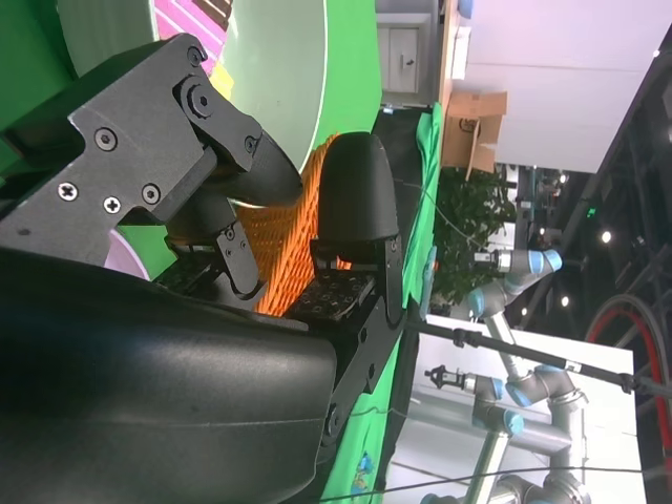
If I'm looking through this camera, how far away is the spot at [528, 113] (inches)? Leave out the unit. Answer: 95.5
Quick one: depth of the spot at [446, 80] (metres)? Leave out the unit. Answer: 2.059
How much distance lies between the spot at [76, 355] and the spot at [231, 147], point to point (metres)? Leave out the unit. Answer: 0.077
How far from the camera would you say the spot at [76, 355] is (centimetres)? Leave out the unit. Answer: 6.0
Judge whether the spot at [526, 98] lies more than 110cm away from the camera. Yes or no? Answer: yes
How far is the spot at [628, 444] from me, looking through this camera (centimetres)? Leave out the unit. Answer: 175.4
